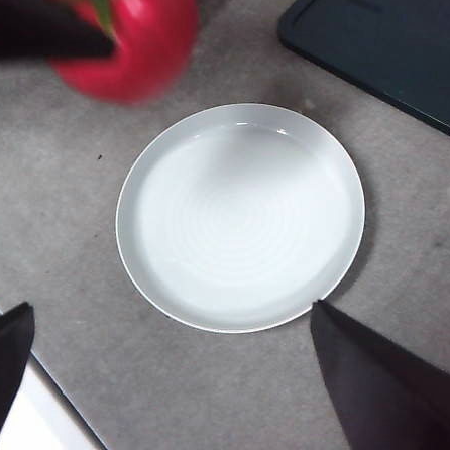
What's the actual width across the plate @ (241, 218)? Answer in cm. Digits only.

18.4

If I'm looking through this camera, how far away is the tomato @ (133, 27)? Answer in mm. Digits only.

186

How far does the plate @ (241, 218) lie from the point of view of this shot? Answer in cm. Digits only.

35.2

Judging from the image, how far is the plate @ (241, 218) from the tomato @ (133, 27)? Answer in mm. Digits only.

197

